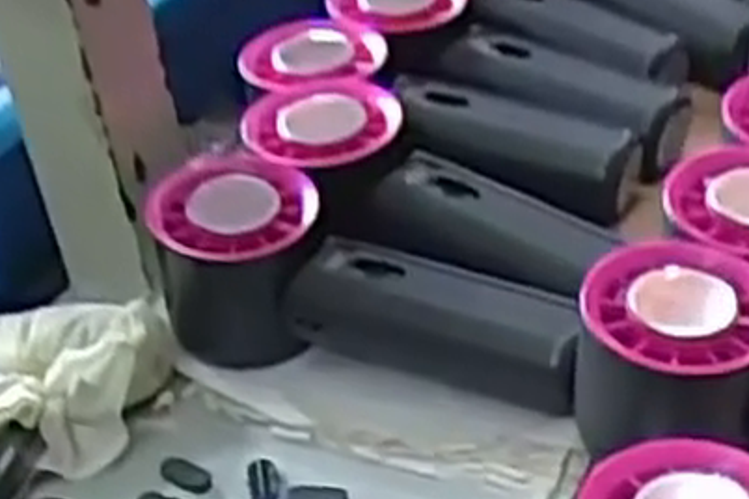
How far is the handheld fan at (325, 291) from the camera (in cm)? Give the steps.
Opposite edges: (156, 250), (573, 307)
Physical size ≈ 14.2 cm
Size in pixels = √((573 − 156)² + (307 − 250)²) = 421 px
Focal length ≈ 1430 px
Distance = focal length × physical size / size in pixels = 1430 × 14.2 / 421 = 48.2 cm
